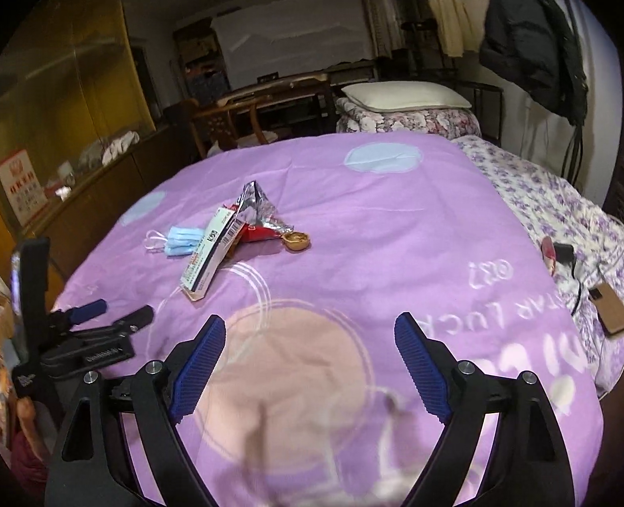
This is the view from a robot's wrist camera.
[request] what depth is point <469, 165> at
Give it in cm.
[reply] Relative to the camera, point <469, 165> sits at a depth of 36.2 cm.
[request] which of point <343, 195> and point <335, 359> does the camera see from farther away
[reply] Between point <343, 195> and point <335, 359>, the object deeper in the scene is point <343, 195>.
[request] Estimate the distance from the camera to point <226, 392>. Give it in cm.
[reply] From the lens, point <226, 392> is about 16.7 cm away.
[request] Point <314, 53> from point <343, 195>, distance? Give it in cm.
[reply] The distance from point <314, 53> to point <343, 195> is 314.6 cm.
[request] Determine the distance from point <244, 81> to point <218, 383>. Give it in cm.
[reply] Measured point to point, point <244, 81> and point <218, 383> are 338.8 cm apart.
[request] How far is point <244, 81> from where the picture was taken? Give it in cm.
[reply] The scene depth at point <244, 81> is 250.7 cm.
[request] Looking at this photo, what's the depth of point <314, 53>? Give it in cm.
[reply] From the viewpoint of this photo, point <314, 53> is 233.8 cm away.
